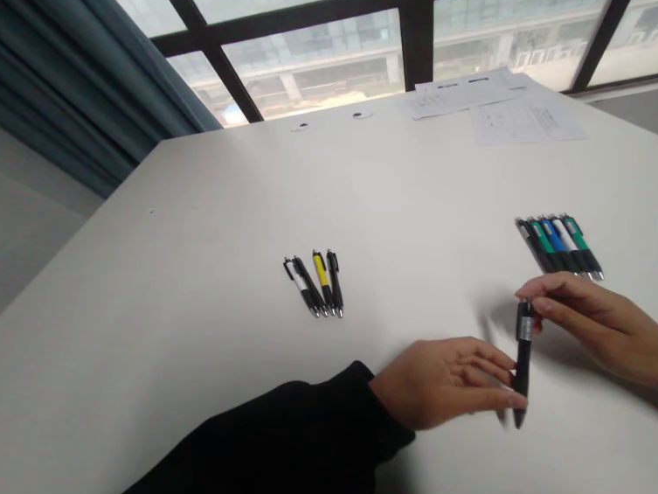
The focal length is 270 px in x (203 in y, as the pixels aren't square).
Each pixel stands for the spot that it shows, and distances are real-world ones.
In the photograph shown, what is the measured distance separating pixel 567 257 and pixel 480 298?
5.42 inches

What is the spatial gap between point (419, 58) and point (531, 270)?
4.348 feet

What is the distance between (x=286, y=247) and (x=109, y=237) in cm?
37.7

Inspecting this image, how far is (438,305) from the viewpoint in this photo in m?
0.323

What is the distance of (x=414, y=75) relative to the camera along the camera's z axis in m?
1.111

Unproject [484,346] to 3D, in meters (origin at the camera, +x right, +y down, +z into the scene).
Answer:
(0.145, 0.123, 0.239)

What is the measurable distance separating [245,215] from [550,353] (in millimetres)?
562

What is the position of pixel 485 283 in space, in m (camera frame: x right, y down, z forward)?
(0.203, 0.063, 0.330)

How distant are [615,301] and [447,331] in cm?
16.1

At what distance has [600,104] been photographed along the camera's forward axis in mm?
1099

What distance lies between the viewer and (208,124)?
1208 millimetres

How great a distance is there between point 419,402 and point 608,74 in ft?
7.530

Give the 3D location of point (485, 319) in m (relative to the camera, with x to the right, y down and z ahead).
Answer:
(0.183, 0.111, 0.298)

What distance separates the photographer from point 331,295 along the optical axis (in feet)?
1.237

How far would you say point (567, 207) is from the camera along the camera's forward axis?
0.421 metres

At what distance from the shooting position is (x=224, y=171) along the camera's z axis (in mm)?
774

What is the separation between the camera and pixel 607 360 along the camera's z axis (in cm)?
18.6

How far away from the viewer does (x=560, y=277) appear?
214 mm
